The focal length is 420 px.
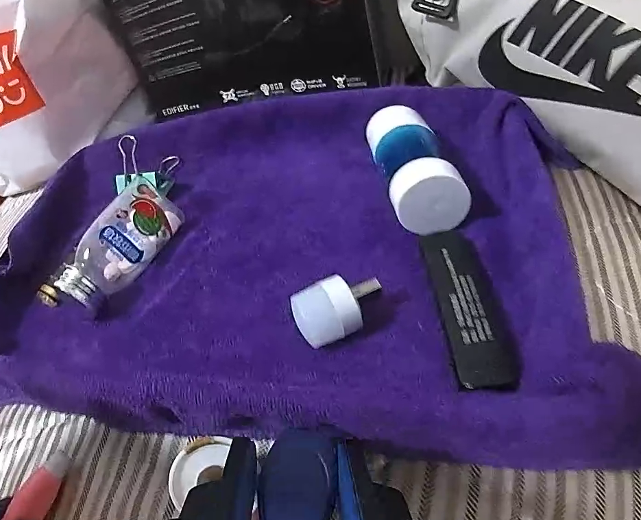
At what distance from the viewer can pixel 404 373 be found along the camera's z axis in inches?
6.00

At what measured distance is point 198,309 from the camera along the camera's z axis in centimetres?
19.7

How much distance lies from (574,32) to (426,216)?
13.2 cm

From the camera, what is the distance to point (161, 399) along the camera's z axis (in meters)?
0.129

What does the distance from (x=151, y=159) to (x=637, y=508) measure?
35.3 centimetres

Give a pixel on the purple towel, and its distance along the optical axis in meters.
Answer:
(274, 220), 0.230 meters

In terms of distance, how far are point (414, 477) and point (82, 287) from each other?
180 millimetres

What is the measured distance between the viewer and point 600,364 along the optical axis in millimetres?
101

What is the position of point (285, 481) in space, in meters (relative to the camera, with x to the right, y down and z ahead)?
(-0.009, 0.056, 0.096)

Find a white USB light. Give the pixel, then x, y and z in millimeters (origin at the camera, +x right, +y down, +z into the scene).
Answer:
(328,309), at (3, 18, 156)

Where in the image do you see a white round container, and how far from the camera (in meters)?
(199,466), 0.122 meters

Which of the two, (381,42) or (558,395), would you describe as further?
(381,42)

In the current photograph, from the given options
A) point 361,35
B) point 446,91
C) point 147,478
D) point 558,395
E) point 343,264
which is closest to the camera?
point 558,395

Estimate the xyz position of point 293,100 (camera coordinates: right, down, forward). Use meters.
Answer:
(-0.017, -0.107, 0.265)

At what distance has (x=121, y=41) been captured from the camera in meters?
0.313

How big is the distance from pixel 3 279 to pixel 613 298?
34.9cm

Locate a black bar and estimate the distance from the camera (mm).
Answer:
[476,316], 150 mm

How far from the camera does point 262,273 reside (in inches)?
8.02

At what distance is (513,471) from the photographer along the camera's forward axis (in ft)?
0.397

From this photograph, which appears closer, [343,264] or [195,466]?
[195,466]

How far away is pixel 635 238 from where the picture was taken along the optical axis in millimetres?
180
